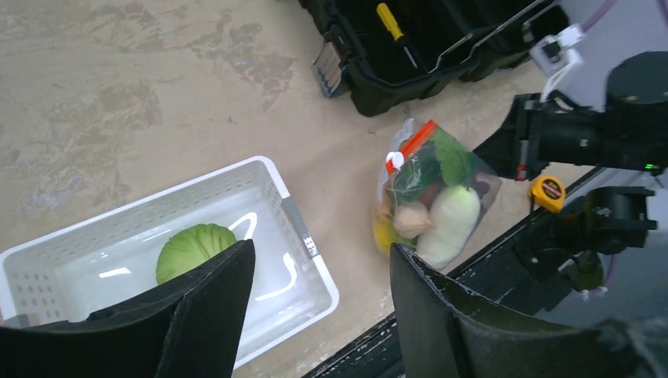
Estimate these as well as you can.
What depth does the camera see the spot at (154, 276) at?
about 430 millimeters
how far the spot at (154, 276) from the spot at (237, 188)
about 153 millimeters
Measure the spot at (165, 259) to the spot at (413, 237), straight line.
about 297 millimeters
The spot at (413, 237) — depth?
about 441 millimeters
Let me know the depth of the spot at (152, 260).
about 436 millimeters
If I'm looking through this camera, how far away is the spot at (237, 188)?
about 467 millimeters
